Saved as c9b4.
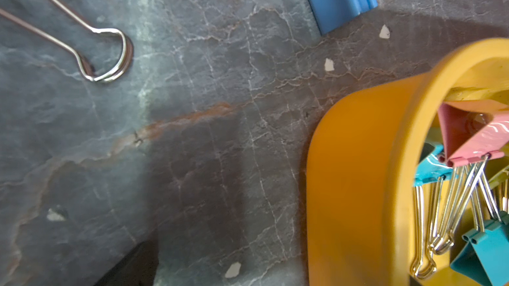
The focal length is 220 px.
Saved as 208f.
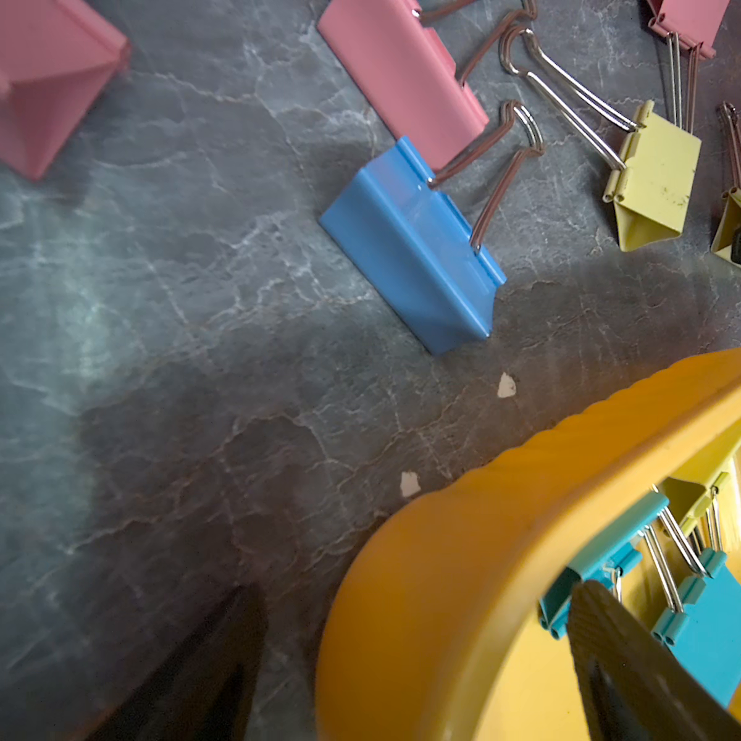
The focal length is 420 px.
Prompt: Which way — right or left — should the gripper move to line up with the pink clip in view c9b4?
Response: Right.

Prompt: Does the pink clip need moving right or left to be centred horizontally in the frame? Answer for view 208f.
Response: Right.

